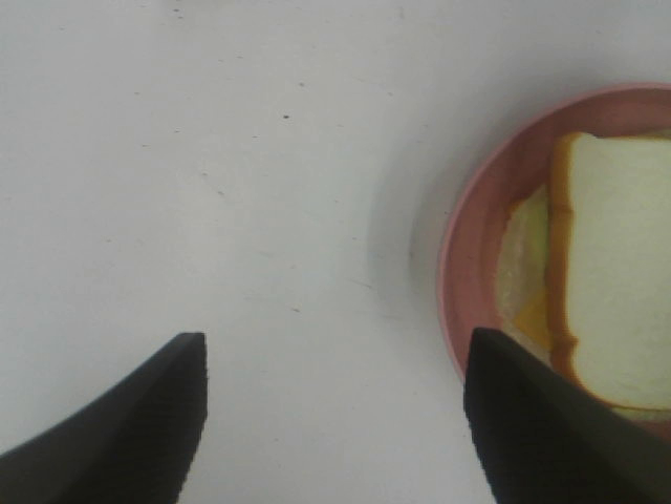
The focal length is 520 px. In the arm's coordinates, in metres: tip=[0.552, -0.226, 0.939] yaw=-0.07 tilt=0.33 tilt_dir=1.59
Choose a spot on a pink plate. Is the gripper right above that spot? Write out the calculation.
Pink plate: at (456, 285)
Going straight down, the gripper lands at: (337, 275)
Gap right in the picture ≈ 0.065 m
Gap up in the picture ≈ -0.003 m
Picture right, in the arm's axes = (cos(yaw), sin(yaw)) = (cos(-0.07), sin(-0.07)) = (0.998, -0.070)
Picture up, in the arm's axes = (-sin(yaw), cos(yaw)) = (0.070, 0.998)
Move = gap right × picture right + gap up × picture up = 0.065 × (0.998, -0.070) + (-0.003) × (0.070, 0.998) = (0.065, -0.008) m
Goal = tip + move = (0.552, -0.226) + (0.065, -0.008) = (0.617, -0.234) m
Distance to move = √(0.065² + (-0.008)²) = 0.065 m
Lined up (within 0.02 m)? 0.065 ≥ 0.02, so no
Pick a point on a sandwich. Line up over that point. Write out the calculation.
Sandwich: at (619, 273)
Going straight down, the gripper lands at: (337, 275)
Gap right in the picture ≈ 0.131 m
Gap up in the picture ≈ 0.009 m
Picture right, in the arm's axes = (cos(yaw), sin(yaw)) = (cos(-0.07), sin(-0.07)) = (0.998, -0.070)
Picture up, in the arm's axes = (-sin(yaw), cos(yaw)) = (0.070, 0.998)
Move = gap right × picture right + gap up × picture up = 0.131 × (0.998, -0.070) + 0.009 × (0.070, 0.998) = (0.131, 0.000) m
Goal = tip + move = (0.552, -0.226) + (0.131, 0.000) = (0.683, -0.226) m
Distance to move = √(0.131² + 0.000²) = 0.131 m
Lined up to begin with (within 0.02 m)? 0.131 ≥ 0.02, so no
